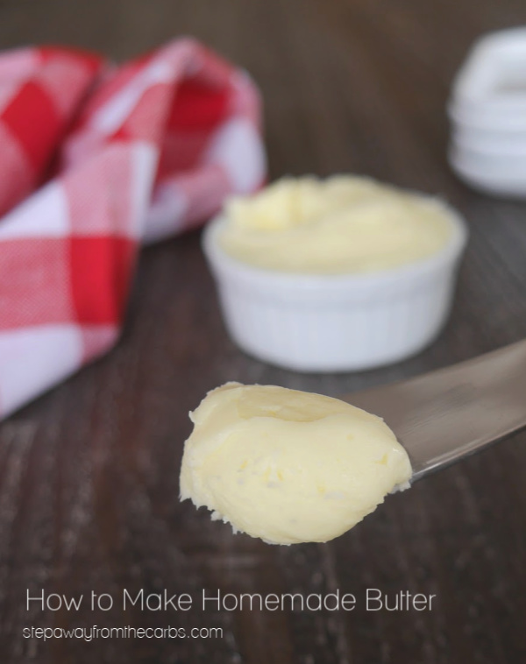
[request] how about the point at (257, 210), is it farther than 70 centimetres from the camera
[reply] No.
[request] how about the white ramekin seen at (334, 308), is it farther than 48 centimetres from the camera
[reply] No.
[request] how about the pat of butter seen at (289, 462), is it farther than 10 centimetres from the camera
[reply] Yes.
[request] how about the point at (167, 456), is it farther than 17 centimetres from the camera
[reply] Yes.
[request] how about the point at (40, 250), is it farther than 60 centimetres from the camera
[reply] No.
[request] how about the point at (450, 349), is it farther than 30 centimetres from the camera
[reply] Yes.
